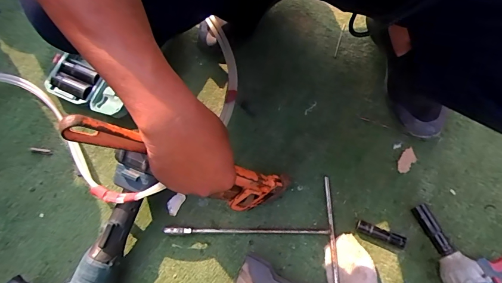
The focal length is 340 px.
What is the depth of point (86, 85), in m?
0.62
